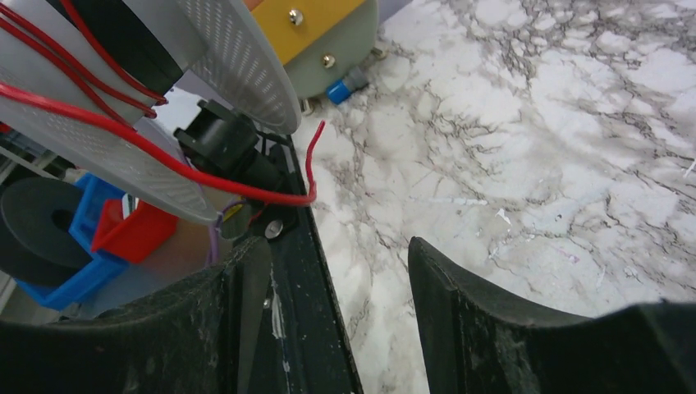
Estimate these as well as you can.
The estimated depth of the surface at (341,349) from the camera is 323 millimeters.
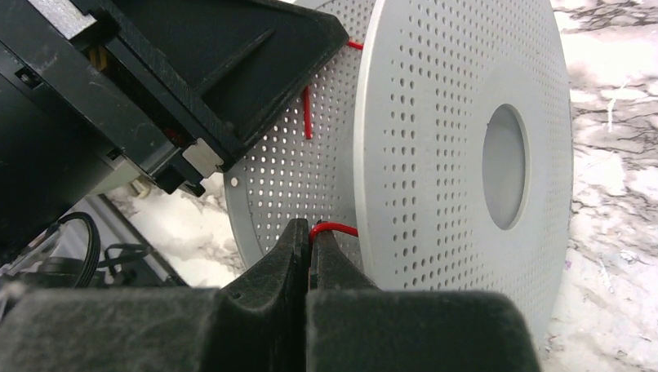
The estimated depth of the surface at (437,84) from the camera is 123 millimeters.
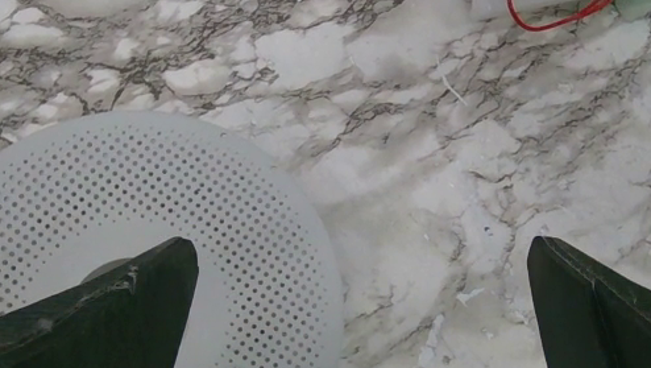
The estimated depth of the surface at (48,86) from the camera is 363 millimeters.
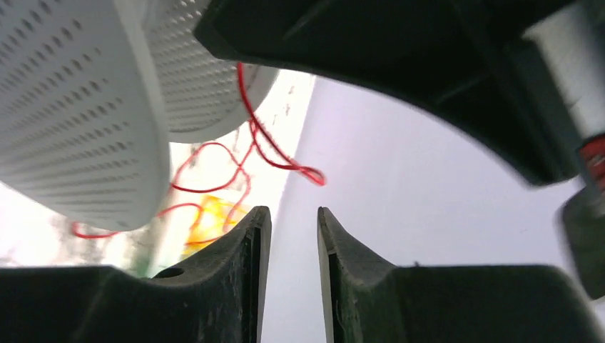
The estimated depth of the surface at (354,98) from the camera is 714 millimeters.
